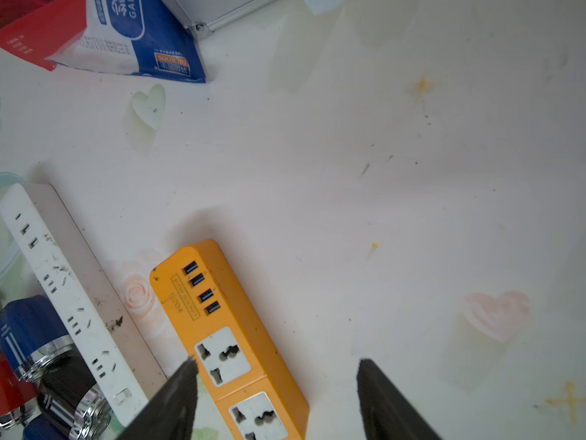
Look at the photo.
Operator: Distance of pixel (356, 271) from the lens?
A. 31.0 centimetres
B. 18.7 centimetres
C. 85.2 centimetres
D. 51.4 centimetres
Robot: B. 18.7 centimetres
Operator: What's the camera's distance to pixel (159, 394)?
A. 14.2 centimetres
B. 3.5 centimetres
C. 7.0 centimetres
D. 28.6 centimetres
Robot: C. 7.0 centimetres
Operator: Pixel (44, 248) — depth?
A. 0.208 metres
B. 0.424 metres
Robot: A. 0.208 metres
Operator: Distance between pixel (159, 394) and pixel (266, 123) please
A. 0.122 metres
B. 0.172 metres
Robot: B. 0.172 metres
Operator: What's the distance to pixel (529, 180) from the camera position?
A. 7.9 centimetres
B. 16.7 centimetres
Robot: B. 16.7 centimetres
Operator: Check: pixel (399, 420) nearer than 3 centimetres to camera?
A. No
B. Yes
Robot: A. No
